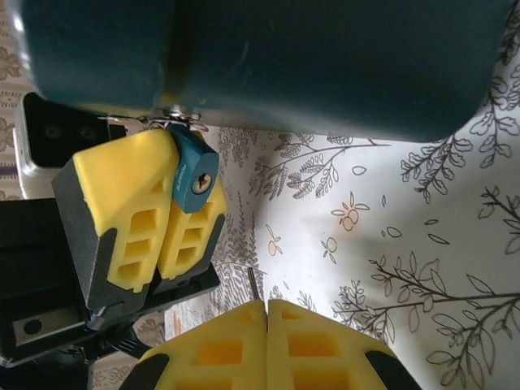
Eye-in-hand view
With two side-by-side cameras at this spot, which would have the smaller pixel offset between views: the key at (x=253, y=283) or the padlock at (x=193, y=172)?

The key.

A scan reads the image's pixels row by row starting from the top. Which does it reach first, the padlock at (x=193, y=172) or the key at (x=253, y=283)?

The padlock.

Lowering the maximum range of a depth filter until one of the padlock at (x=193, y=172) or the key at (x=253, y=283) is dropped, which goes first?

The key.

